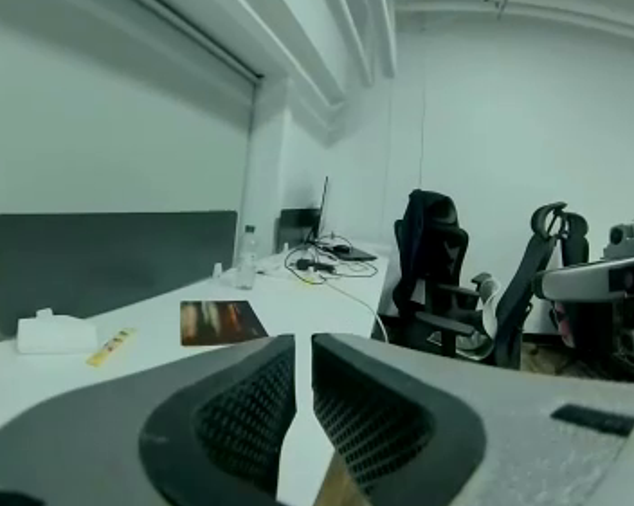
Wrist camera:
- Estimate depth: pixel (191, 107). Tell me briefly.
- The image puts pixel (191, 107) at a depth of 3.2 ft.
- For pixel (346, 130) and pixel (442, 218), whose distance to the camera is larger? Use a full sentence.
- In this photo, of pixel (346, 130) and pixel (442, 218), the more distant one is pixel (346, 130).
- Figure out the depth difference between pixel (384, 292) and the closer pixel (105, 173)
Use a full sentence.
- Taking pixel (105, 173) as the reference, pixel (384, 292) is farther away by 5.4 ft.
